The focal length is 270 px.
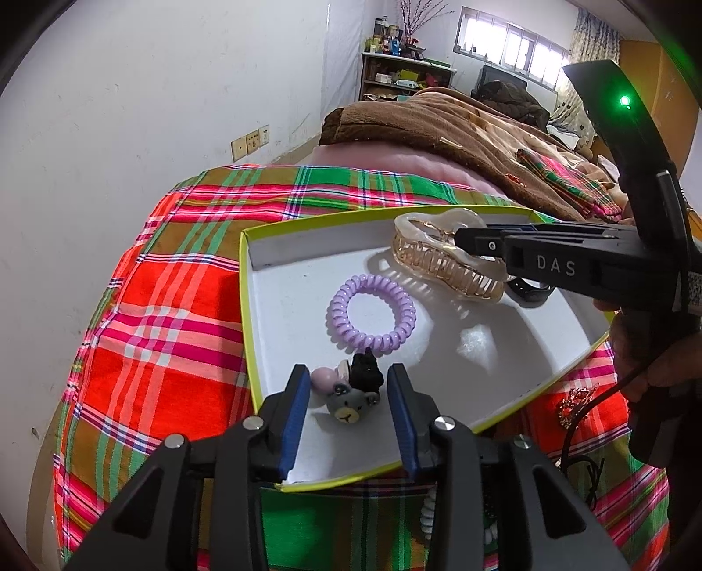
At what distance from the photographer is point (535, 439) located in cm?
11.9

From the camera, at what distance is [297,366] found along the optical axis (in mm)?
116

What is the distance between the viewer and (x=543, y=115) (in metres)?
1.361

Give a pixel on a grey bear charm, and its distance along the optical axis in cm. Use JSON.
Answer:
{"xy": [351, 406], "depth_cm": 11.5}

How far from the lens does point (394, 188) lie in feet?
0.854

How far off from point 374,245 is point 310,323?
82mm

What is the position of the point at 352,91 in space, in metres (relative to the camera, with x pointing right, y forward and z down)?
(0.041, 1.609, -1.618)

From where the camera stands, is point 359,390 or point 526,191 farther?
point 526,191

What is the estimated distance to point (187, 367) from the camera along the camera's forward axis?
5.14 inches

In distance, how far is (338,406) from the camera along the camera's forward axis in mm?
117

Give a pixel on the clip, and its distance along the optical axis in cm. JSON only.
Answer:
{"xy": [443, 264], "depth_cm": 16.8}

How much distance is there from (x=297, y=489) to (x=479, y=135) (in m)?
0.695

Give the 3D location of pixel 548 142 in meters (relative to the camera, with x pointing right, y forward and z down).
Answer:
(1.219, 1.071, -0.965)

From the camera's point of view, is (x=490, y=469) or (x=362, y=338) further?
(x=362, y=338)

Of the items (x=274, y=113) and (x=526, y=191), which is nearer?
(x=526, y=191)

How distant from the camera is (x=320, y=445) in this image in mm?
118

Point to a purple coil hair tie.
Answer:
(371, 319)

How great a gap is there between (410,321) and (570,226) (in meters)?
0.132

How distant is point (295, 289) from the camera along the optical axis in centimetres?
17.6

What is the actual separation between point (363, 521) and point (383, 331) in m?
0.107

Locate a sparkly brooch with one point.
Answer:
(575,402)
